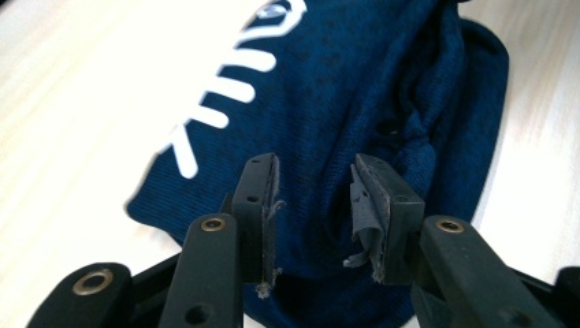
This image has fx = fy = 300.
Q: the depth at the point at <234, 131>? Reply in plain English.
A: Close to 15.8 centimetres.
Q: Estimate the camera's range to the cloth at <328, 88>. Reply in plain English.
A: I'd estimate 14.7 centimetres.
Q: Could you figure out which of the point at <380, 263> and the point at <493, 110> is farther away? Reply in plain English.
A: The point at <493, 110> is deeper.
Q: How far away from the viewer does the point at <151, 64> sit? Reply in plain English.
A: 26.6 centimetres, roughly.
